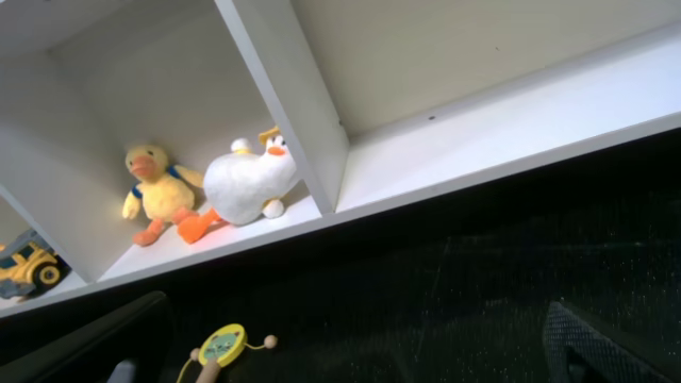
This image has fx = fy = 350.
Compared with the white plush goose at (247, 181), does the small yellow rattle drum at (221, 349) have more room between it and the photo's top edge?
Yes.
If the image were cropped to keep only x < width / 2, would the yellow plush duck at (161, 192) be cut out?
No.
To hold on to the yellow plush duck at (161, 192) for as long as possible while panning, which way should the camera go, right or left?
Left.
